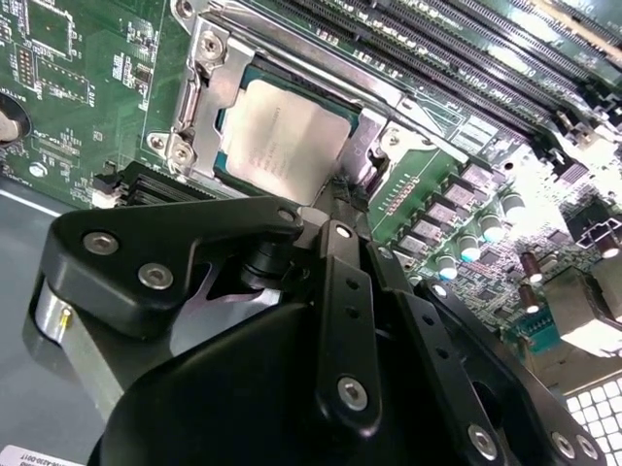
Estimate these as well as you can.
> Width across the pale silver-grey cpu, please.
4.2 cm or so.
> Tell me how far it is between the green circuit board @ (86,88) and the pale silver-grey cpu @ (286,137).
It's about 8.2 cm.
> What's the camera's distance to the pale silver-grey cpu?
Somewhere near 14.1 cm.
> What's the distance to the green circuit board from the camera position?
About 15.0 cm from the camera.
